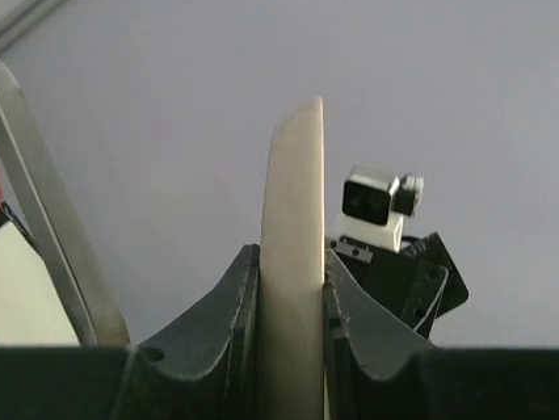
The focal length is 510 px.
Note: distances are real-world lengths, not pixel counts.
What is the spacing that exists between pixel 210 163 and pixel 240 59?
170mm

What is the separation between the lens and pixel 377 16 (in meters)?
0.753

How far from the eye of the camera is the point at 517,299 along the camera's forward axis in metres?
0.819

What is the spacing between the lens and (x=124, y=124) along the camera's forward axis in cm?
82.7

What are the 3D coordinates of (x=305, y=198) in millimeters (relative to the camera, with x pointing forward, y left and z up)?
(131, -7, 3)

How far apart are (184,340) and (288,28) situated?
755mm

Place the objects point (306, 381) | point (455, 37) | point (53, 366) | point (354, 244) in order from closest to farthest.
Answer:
point (53, 366) < point (306, 381) < point (354, 244) < point (455, 37)

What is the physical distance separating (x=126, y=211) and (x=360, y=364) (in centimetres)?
83.3

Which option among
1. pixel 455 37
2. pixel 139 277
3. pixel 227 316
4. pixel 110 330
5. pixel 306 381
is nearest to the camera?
pixel 227 316

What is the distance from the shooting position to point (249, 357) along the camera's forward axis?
0.096m

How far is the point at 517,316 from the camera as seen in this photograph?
825mm

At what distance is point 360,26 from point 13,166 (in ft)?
2.113

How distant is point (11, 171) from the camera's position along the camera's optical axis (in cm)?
21.8

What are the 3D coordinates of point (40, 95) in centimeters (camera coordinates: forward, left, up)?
(83.2, 38.7, 18.7)

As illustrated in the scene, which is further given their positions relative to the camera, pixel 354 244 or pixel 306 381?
pixel 354 244

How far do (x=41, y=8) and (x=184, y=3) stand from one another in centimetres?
22.4

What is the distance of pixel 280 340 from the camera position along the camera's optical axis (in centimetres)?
11.4

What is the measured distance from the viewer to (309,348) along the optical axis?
11.3 centimetres

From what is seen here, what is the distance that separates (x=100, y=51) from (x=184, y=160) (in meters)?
0.216

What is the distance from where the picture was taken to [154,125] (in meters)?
0.823

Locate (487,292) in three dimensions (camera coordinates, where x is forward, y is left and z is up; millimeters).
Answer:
(820, -337, -133)

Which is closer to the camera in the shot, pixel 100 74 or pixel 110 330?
pixel 110 330

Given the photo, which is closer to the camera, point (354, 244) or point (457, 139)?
point (354, 244)
